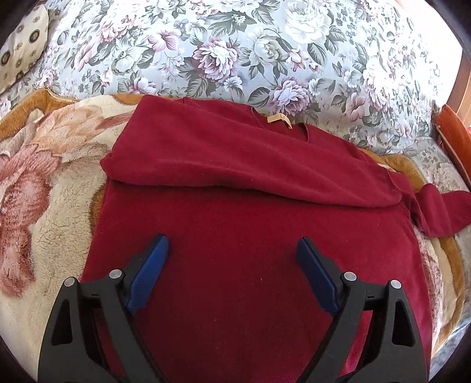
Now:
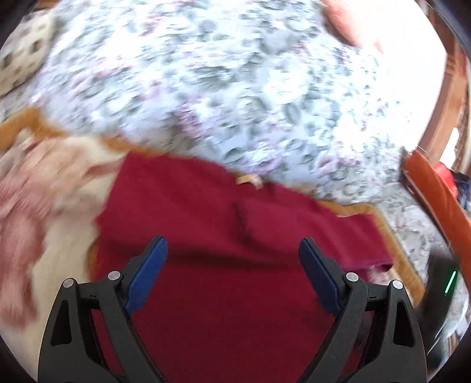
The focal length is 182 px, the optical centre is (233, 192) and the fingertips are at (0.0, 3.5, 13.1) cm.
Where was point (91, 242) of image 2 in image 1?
[98, 188]
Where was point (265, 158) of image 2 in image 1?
[294, 97]
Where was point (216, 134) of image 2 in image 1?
[238, 75]
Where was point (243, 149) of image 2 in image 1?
[269, 88]
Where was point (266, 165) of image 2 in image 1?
[296, 105]
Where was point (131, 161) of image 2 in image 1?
[146, 105]
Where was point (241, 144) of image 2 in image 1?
[266, 84]
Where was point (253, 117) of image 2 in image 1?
[275, 56]
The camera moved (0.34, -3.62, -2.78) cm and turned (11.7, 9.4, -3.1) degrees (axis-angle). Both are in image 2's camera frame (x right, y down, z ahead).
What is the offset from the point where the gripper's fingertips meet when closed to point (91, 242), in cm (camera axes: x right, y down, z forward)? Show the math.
In image 1: (98, 188)
Lens distortion: too large to triangulate
Depth: about 13.0 cm
Right of the camera: about -13.5 cm
Down from the camera: about 4.8 cm
Offset = (right, down, depth) - fingertips = (-13.5, 4.8, 13.0) - (0.0, 3.5, 13.1) = (-13.5, 1.3, -0.1) cm
Would the fingertips close on that exact spot? no
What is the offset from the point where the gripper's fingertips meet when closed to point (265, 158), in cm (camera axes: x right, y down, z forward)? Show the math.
In image 1: (294, 97)
Lens distortion: too large to triangulate
Depth: about 35.7 cm
Right of the camera: about 6.5 cm
Down from the camera: about -6.8 cm
Offset = (right, down, depth) - fingertips = (6.5, -6.8, 35.7) - (0.0, 3.5, 13.1) = (6.5, -10.3, 22.6) cm
Would the fingertips close on that exact spot? no
